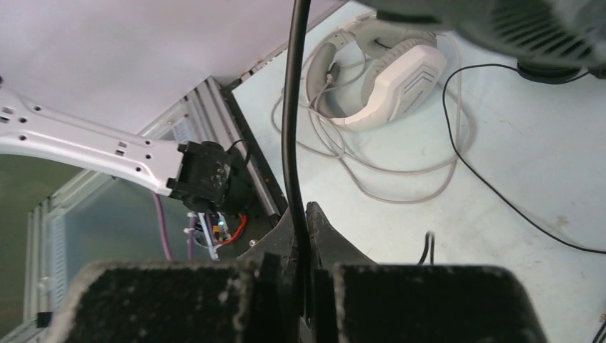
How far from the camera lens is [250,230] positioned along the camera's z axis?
0.484 meters

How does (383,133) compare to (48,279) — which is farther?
(48,279)

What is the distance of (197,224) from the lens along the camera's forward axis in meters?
0.537

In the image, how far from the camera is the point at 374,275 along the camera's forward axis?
3.3cm

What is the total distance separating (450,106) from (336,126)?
0.162m

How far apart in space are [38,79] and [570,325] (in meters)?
0.827

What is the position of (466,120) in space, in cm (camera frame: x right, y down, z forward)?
(21.8, -7.0, 41.6)

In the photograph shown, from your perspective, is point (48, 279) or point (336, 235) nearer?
point (336, 235)

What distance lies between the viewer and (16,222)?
30.45 inches

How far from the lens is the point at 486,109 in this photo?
410mm

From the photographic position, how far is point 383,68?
38.4 cm

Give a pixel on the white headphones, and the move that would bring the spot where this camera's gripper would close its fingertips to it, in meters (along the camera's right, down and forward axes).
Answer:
(389, 68), offset (0.105, -0.146, 0.230)

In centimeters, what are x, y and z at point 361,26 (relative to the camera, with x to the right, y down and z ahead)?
(8.1, -21.0, 44.0)

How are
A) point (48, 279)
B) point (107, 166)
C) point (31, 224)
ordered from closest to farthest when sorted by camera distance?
1. point (107, 166)
2. point (48, 279)
3. point (31, 224)

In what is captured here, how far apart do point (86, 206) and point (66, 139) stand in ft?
1.438

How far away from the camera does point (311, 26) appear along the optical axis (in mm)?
636

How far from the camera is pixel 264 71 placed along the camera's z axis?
0.613 metres

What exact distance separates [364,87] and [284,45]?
1.098 feet
